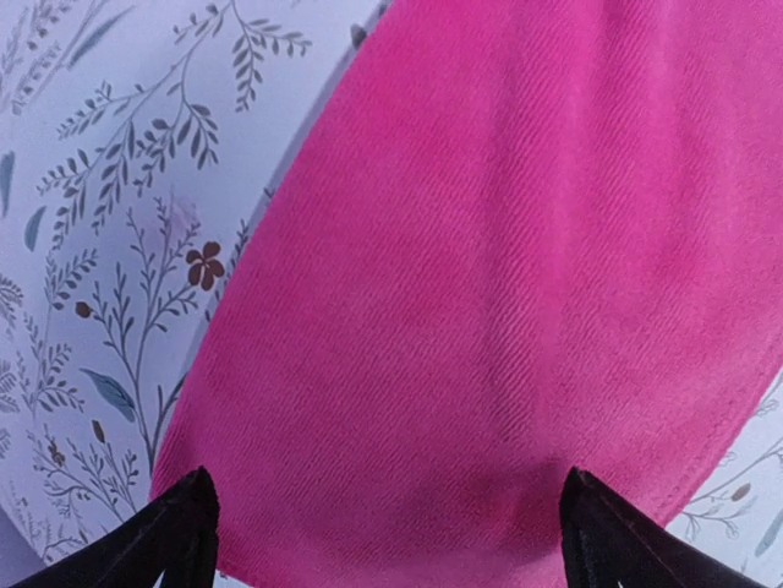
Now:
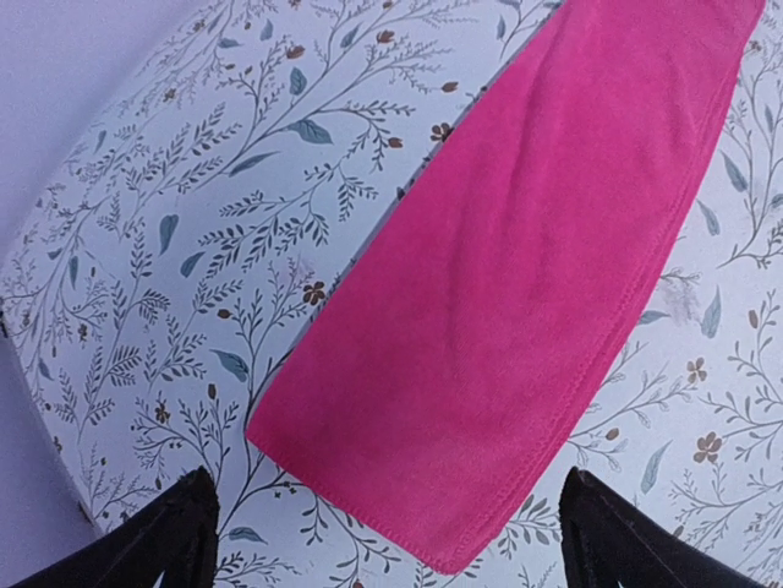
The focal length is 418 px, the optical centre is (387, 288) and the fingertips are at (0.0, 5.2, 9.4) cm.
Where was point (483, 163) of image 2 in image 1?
out of view
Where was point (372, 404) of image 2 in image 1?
[340, 481]
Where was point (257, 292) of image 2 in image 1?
[118, 269]
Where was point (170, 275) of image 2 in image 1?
[16, 249]
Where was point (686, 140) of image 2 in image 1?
out of view
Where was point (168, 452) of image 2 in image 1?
[79, 504]
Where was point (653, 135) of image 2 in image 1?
out of view
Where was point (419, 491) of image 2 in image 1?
out of view
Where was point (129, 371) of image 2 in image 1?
[9, 394]
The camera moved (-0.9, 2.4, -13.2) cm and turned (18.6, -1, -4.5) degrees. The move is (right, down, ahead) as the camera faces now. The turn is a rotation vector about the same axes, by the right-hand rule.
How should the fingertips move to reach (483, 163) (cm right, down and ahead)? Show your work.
Same point in image 1: out of view, so can't triangulate
Estimated depth: about 23.5 cm
Right of the camera: about 5.7 cm
Down from the camera: about -7.3 cm
From the fingertips = (right, down, depth) - fingertips = (5.7, -7.3, 23.5) - (0.0, 5.2, 9.4) = (5.7, -12.5, 14.1) cm
Between the fingers? no
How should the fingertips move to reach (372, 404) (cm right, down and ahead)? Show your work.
Same point in image 1: (340, 481)
Lens distortion: large, but it has little effect on this depth
With the camera's turn undone = (340, 481) rotated by (-18.6, 1, 4.5) degrees = (312, 676)
Parallax in y = 676 - 404 = 272 px
Pixels from centre = 676 - 288 = 388 px
Depth = (focal length * move down - pixels from centre * move ahead) / parallax = (418 * 2.4 - 388 * (-13.2)) / 272 = (1003.2 - (-5121.6)) / 272 = 6124.8 / 272 = 22.5 cm
Right of the camera: about -0.8 cm
Down from the camera: about 6.4 cm
From the fingertips = (right, down, depth) - fingertips = (-0.8, 6.4, 22.5) - (0.0, 5.2, 9.4) = (-0.8, 1.2, 13.1) cm
Between the fingers? no
